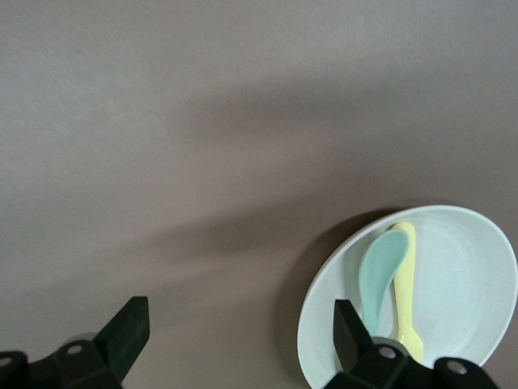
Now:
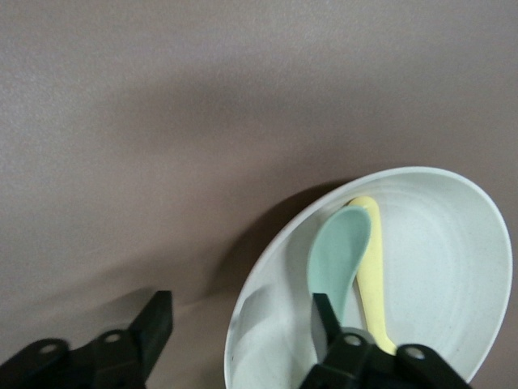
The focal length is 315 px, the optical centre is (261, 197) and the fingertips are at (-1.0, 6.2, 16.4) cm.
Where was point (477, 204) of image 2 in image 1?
[492, 236]
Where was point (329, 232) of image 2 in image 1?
[377, 246]
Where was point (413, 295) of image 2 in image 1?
[436, 299]
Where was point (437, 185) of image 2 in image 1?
[462, 219]
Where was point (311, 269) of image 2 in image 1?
[361, 271]
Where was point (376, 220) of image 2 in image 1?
[412, 239]
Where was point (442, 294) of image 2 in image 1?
[459, 301]
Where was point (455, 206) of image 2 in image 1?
[475, 235]
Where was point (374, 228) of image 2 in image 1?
[410, 245]
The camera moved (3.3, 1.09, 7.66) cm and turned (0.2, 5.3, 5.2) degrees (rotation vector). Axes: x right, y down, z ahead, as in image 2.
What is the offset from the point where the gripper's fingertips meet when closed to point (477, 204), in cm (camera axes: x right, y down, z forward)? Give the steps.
Match in image 1: (492, 236)
Lens distortion: small, but the point shifts too little to triangulate reliably
Estimated depth ≈ 19.1 cm
Right of the camera = (x - centre x) * depth / focal length = (477 - 261) * 19.1 / 315 = 13.1 cm
Down from the camera = (y - centre y) * depth / focal length = (204 - 197) * 19.1 / 315 = 0.4 cm
From the fingertips = (right, down, depth) - fingertips = (13.1, 0.4, 19.1) - (-1.0, 6.2, 16.4) = (14.1, -5.8, 2.7) cm
Between the fingers? no
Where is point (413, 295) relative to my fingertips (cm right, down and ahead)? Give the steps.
Match in image 1: (436, 299)
Lens distortion: small
Corrected for the turn = (436, 299) rotated by (-0.2, -5.3, -5.2) degrees = (408, 281)
Disparity in y = 281 - 295 = -14 px
Pixels from centre = 281 - 197 = 84 px
Depth = (focal length * move down - pixels from centre * move ahead) / disparity = (315 * 1.09 - 84 * 7.66) / (-14) = (343.35 - 643.44) / (-14) = -300.09 / (-14) = 21.4 cm
Right of the camera ≈ 10.5 cm
Down from the camera ≈ 6.7 cm
From the fingertips = (right, down, depth) - fingertips = (10.5, 6.7, 21.4) - (-1.0, 6.2, 16.4) = (11.5, 0.5, 5.0) cm
Between the fingers? no
